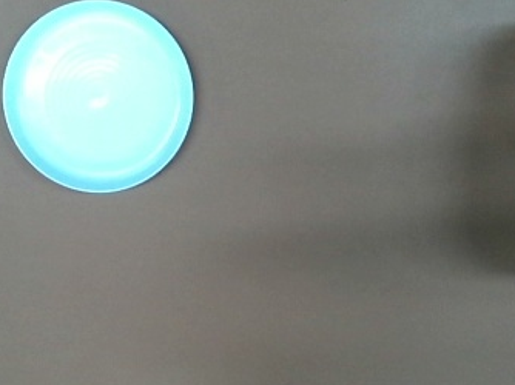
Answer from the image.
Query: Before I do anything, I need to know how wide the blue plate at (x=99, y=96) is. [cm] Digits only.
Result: 18.7
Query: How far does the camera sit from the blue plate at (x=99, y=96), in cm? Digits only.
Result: 59.4
